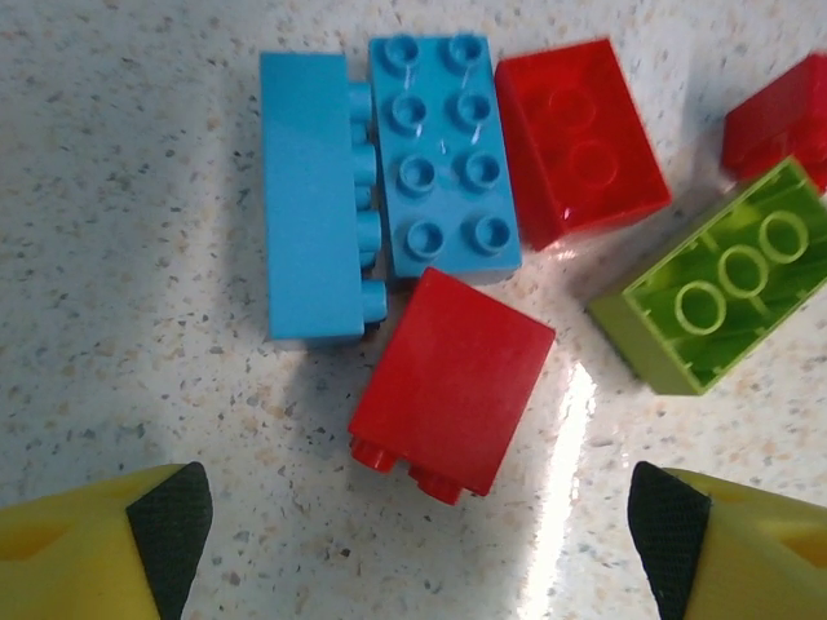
Question: What planar move lines the claw up with the blue lego near (319, 155), no forward motion?
Answer: 1 in to the left and 2 in up, then it's aligned.

Question: What forward advance puts the fingertips level with the lime green lego near (690, 313)?
Answer: Roughly 2 in ahead of the tips.

Question: distance camera the red lego near (441, 407)
Answer: 4 in or so.

Question: For the lime green lego near (690, 313), what's the left/right correction for the gripper?
Answer: Probably 3 in to the right.

